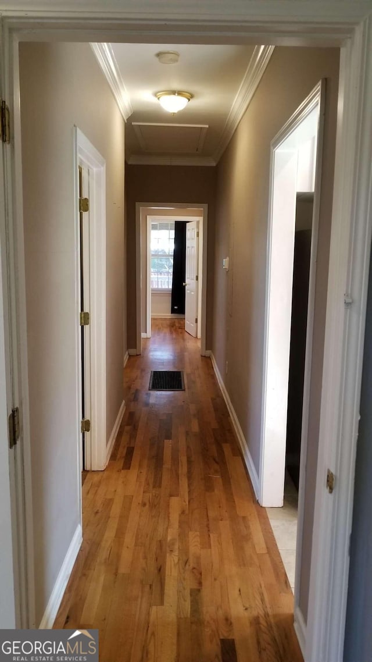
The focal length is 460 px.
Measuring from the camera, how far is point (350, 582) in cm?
124

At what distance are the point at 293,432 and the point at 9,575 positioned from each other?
85.9 inches

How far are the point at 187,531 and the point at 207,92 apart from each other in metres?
3.14

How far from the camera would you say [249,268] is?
3.34 meters

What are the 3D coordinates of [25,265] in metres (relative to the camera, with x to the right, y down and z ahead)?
(-0.51, -0.21, 1.48)

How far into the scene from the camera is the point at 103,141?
3004 mm

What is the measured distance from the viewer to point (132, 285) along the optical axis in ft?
21.6

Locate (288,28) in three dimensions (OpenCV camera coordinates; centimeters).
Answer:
(23, -69, 106)

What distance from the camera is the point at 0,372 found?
116cm

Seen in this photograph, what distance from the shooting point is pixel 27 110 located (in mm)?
1488

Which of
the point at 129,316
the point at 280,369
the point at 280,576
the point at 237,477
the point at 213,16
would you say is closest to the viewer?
the point at 213,16

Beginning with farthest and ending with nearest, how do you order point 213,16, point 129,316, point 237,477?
point 129,316 → point 237,477 → point 213,16

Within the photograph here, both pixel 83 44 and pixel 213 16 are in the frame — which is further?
pixel 83 44

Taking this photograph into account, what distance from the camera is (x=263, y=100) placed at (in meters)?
2.85

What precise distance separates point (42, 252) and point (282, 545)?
190 centimetres

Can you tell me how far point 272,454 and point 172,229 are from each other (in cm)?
817

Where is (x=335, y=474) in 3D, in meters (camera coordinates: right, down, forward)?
(0.39, 0.37, 1.20)

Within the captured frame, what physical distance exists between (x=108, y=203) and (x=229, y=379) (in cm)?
207

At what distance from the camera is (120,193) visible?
12.9ft

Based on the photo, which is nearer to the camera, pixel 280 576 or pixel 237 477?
pixel 280 576

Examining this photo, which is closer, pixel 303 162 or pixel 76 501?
pixel 76 501

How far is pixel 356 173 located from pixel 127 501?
7.72 feet

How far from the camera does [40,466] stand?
5.49 ft
